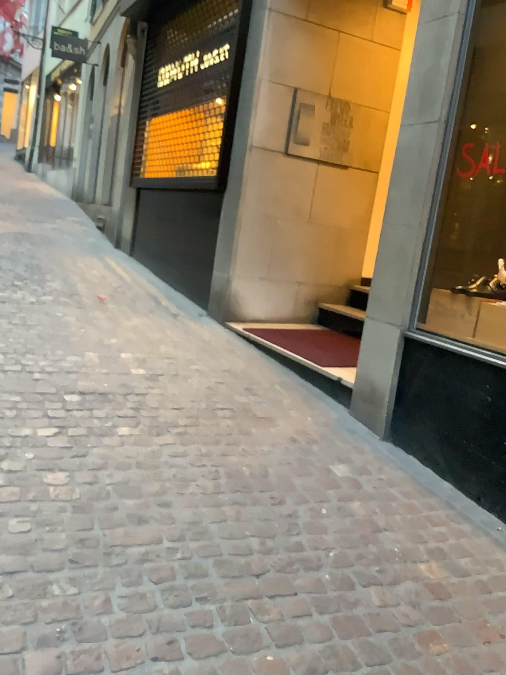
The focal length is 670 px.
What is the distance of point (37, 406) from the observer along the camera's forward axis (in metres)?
3.16

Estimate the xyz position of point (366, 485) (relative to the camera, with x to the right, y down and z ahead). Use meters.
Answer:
(0.48, 0.63, 2.90)

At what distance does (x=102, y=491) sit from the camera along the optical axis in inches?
98.2

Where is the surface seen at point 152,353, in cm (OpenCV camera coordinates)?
(-63, 10, 425)

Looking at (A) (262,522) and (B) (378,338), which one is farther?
(B) (378,338)

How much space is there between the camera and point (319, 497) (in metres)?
2.72

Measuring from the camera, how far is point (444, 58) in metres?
3.24

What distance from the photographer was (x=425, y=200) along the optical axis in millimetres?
3303

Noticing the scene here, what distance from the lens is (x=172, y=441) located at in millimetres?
3028

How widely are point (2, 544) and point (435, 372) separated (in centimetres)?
202

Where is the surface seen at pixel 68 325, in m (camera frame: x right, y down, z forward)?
(-1.24, -0.08, 4.52)

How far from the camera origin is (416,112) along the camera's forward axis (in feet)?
11.0

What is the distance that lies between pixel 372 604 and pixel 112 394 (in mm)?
1825

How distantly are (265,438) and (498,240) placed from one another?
1.58 metres

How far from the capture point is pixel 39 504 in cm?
234

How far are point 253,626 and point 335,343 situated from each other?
10.2 feet

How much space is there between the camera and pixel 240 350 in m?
4.68

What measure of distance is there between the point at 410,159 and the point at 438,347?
97 cm

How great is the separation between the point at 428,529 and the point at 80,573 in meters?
1.32

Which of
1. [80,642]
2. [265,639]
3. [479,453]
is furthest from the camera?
[479,453]

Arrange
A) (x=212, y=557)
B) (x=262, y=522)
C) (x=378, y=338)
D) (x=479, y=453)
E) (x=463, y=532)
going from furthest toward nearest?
(x=378, y=338) > (x=479, y=453) > (x=463, y=532) > (x=262, y=522) > (x=212, y=557)

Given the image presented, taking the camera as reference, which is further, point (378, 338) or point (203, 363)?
point (203, 363)
